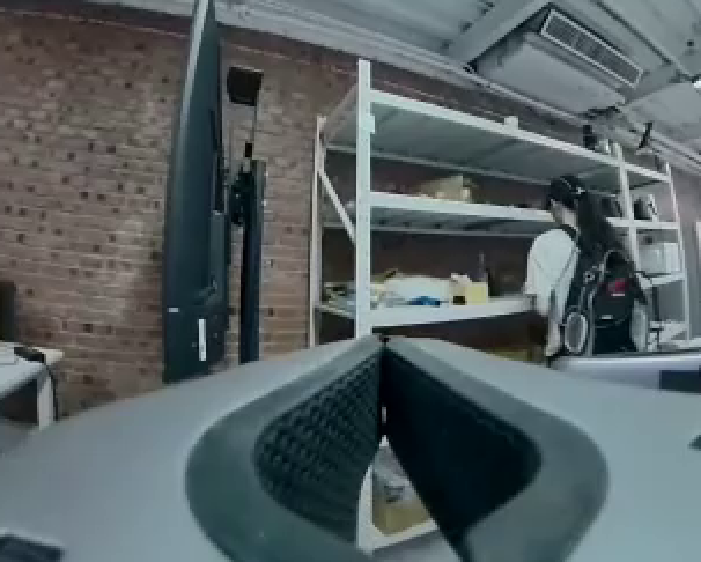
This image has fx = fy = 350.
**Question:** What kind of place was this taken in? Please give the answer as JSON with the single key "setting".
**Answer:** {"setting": "indoor workspace with storage shelves"}

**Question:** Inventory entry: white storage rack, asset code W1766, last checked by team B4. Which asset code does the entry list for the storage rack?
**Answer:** Asset code W1766

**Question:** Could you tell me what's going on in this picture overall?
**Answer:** A person with long dark hair and a black backpack stands facing tall white shelves that hold assorted items. A large dark panel, seen nearly edge-on, stands in front of a brick wall on the left. Dark gripper fingers fill the middle of the foreground.

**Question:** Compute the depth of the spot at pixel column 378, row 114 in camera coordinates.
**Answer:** 1.35 meters

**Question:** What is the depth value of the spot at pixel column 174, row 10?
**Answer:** 1.42 meters

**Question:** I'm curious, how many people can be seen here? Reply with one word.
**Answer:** One

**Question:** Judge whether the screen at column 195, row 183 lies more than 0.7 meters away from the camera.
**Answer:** no

